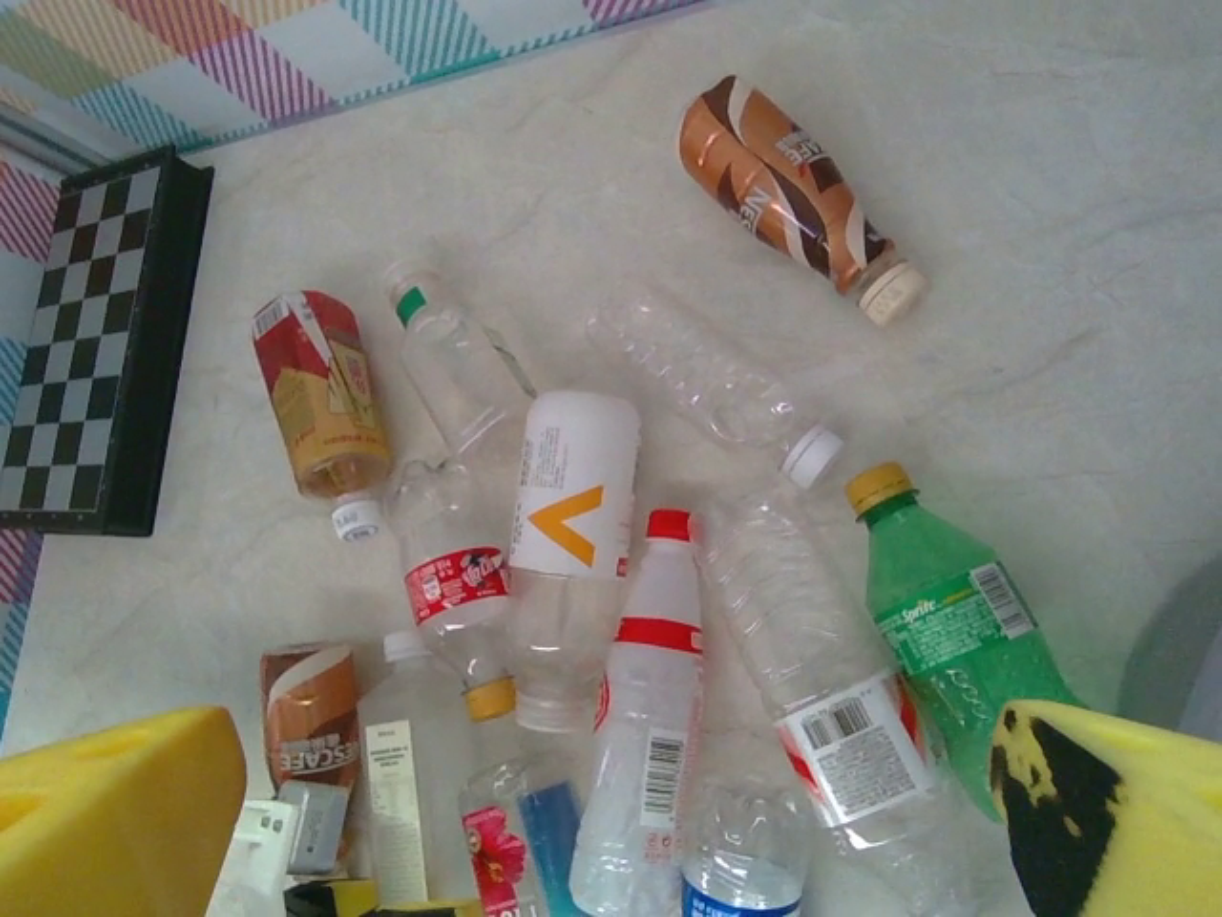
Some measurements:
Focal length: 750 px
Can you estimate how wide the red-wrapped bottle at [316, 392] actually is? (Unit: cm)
6.5 cm
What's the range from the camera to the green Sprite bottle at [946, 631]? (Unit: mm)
314 mm
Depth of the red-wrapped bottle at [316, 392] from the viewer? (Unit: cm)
50.7 cm
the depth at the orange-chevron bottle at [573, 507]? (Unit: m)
0.400 m
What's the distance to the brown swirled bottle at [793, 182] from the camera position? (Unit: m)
0.392 m
